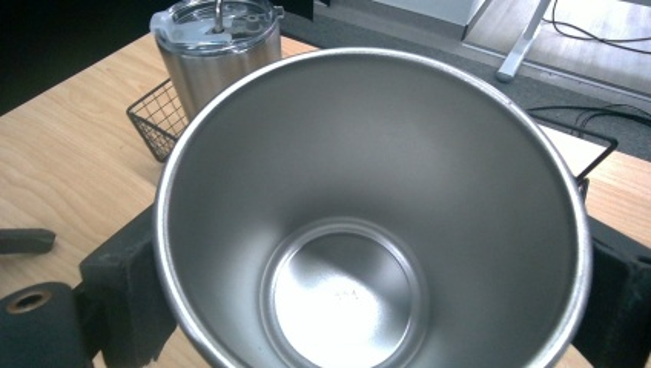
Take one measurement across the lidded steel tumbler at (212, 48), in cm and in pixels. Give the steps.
Physical span ≈ 8.5 cm
Edges: (166, 68), (278, 22)
Span in pixels = √((278 − 166)² + (68 − 22)²) = 121 px
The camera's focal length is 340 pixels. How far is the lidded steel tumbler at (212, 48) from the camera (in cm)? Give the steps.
Distance from the camera = focal length × physical span / span in pixels = 340 × 8.5 / 121 = 23.9 cm
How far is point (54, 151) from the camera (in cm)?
39.1
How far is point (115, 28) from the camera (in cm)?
78.9
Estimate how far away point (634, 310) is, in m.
0.06
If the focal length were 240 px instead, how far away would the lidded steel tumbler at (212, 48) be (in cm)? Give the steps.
Distance from the camera = focal length × physical span / span in pixels = 240 × 8.5 / 121 = 16.9 cm
